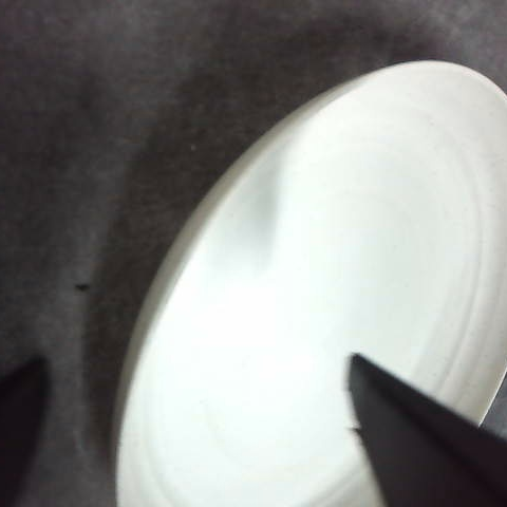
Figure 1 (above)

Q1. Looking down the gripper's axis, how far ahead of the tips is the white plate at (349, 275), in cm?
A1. Approximately 5.8 cm.

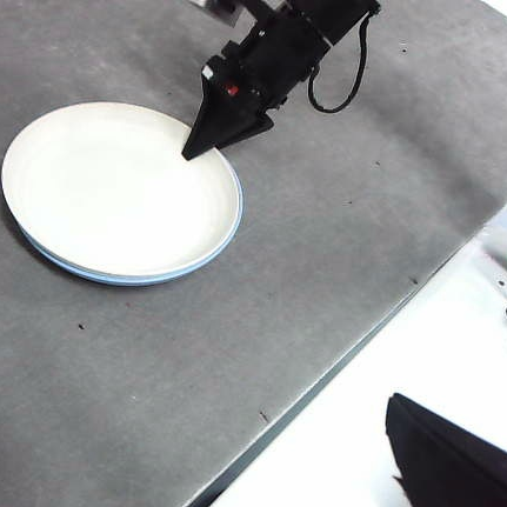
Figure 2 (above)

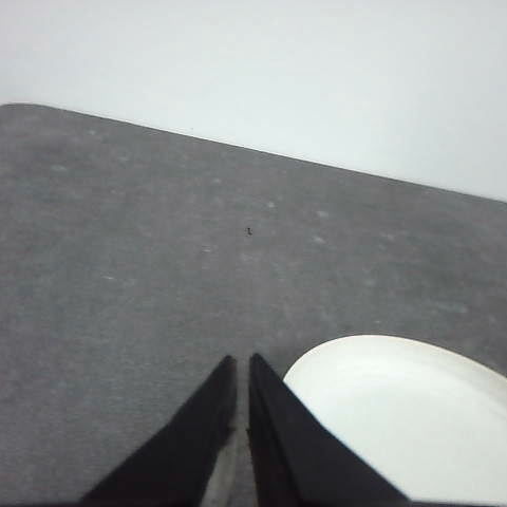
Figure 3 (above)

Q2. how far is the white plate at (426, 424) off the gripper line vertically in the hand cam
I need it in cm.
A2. 13.8 cm down.

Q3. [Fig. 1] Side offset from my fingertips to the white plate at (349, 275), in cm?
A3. 5.5 cm to the right.

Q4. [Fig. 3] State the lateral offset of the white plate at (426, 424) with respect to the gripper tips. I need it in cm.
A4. 11.5 cm to the right.

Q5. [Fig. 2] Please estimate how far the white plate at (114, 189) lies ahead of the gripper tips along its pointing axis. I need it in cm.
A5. Approximately 37.5 cm.

